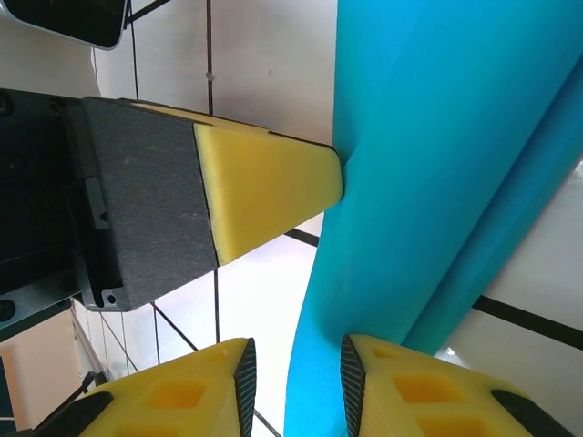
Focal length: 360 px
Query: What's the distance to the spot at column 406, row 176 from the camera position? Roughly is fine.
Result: About 9 centimetres
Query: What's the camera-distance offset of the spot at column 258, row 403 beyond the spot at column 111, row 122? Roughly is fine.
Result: About 9 centimetres
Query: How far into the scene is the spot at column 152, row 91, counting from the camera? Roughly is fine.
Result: About 22 centimetres
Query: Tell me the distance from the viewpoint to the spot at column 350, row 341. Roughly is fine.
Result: About 8 centimetres
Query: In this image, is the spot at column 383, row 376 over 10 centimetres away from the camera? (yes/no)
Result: No
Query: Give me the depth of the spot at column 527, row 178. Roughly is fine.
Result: About 7 centimetres
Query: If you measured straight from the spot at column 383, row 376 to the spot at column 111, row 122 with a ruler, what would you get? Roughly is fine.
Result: About 9 centimetres
